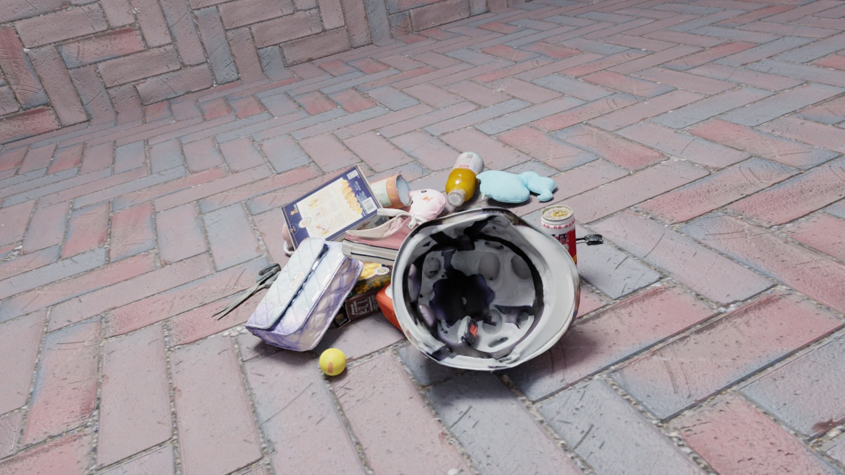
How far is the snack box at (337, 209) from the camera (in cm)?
117.6
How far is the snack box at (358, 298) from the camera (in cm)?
106.1
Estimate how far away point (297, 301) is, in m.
0.965
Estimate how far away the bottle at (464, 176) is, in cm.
135.1
